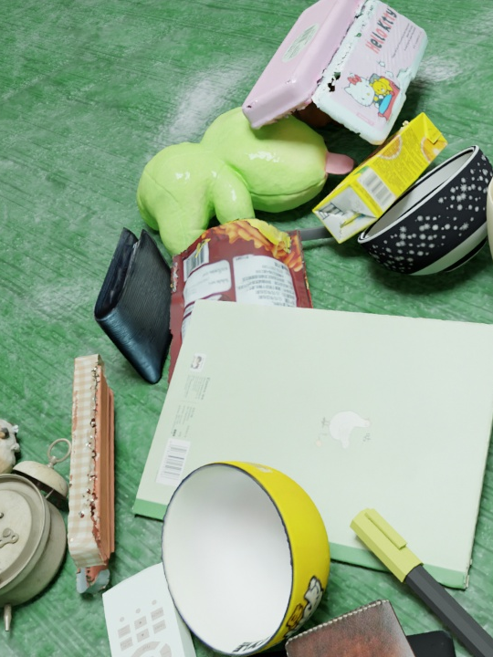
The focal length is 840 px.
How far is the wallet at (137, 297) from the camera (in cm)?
72.8
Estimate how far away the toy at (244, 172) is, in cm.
81.1
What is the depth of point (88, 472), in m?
0.616
